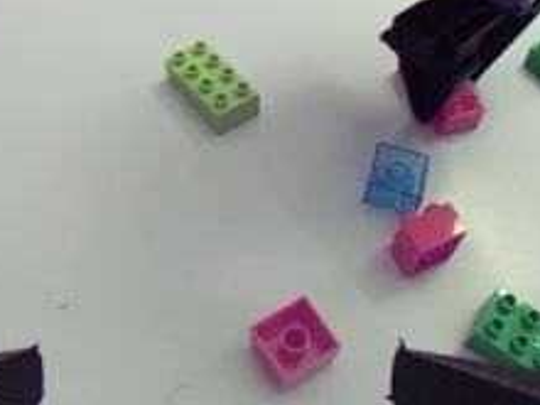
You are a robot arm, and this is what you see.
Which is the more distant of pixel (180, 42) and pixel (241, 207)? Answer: Of the two, pixel (180, 42) and pixel (241, 207), the farther is pixel (180, 42).
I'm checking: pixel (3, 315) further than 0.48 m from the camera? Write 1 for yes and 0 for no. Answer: 0
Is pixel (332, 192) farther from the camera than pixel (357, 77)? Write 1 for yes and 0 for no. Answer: 0
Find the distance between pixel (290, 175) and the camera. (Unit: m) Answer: Pixel (290, 175) appears at a camera distance of 0.328 m.
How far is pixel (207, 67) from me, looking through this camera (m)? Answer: In this image, the depth of pixel (207, 67) is roughly 0.347 m.
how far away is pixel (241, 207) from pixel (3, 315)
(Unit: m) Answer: The 3D distance between pixel (3, 315) and pixel (241, 207) comes to 0.147 m.
